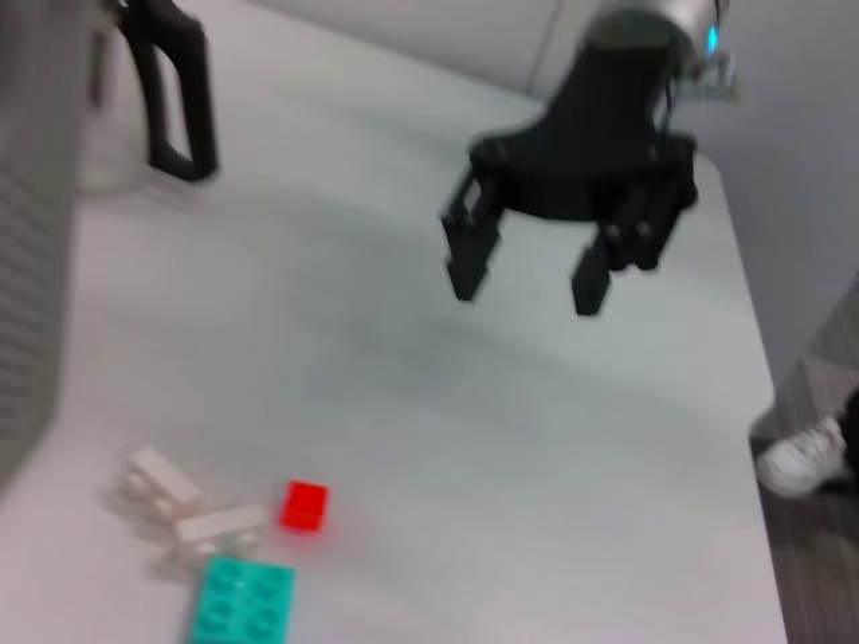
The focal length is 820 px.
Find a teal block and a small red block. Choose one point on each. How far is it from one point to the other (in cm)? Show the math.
Teal block: at (246, 597), depth ≈ 28.5 cm
Small red block: at (302, 513), depth ≈ 31.8 cm
Offset across the image ≈ 2.6 cm
Depth offset = 31.8 - 28.5 = 3.3 cm
Distance = √(offset across the image² + depth offset²) = √(2.6² + 3.3²) = 4.2 cm
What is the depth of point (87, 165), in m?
0.484
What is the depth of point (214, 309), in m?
0.418
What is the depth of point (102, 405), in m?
0.348
